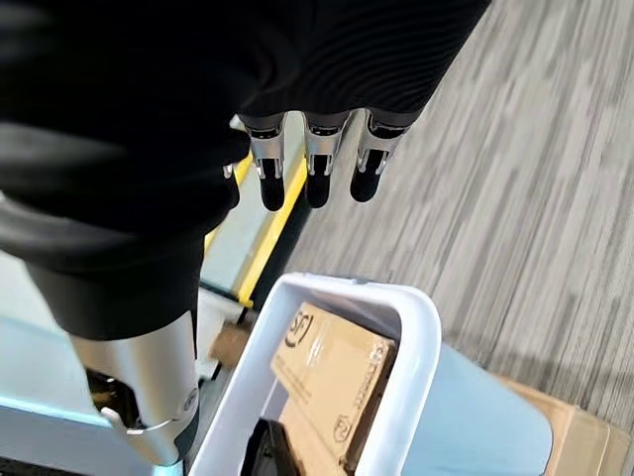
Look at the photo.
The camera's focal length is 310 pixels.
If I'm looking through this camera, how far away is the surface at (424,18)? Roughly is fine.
7 cm

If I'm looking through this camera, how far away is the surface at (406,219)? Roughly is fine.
103 cm

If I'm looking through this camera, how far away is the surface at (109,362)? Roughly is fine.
7 cm

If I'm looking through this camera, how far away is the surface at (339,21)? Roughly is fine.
6 cm

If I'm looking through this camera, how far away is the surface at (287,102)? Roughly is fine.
9 cm

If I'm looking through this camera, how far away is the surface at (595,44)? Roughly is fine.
73 cm

